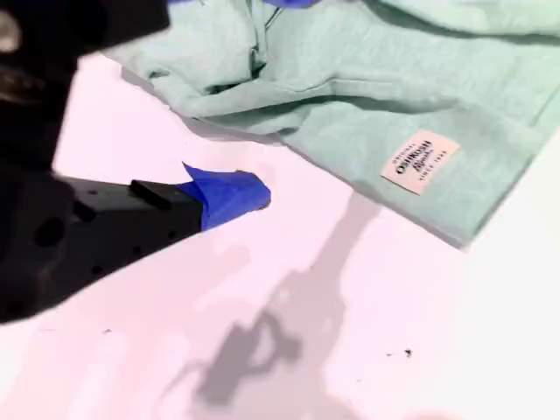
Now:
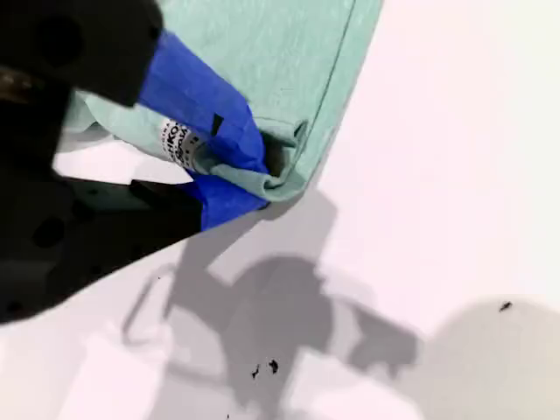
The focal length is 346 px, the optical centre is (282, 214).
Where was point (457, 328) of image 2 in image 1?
out of view
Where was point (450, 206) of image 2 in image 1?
out of view
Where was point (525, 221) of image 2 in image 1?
out of view
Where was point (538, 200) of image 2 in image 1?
out of view
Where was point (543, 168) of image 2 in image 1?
out of view
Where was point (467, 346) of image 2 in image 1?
out of view
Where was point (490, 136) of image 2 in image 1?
out of view
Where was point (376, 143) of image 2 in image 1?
[534, 199]
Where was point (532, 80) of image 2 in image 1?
out of view
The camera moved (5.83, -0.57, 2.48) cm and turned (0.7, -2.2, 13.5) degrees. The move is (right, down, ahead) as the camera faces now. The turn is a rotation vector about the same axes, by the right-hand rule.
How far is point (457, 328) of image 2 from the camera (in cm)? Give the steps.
Match in image 1: out of view, so can't triangulate
Estimated depth ≈ 6.8 cm
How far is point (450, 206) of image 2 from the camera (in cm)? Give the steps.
Match in image 1: out of view, so can't triangulate
Estimated depth ≈ 7.0 cm
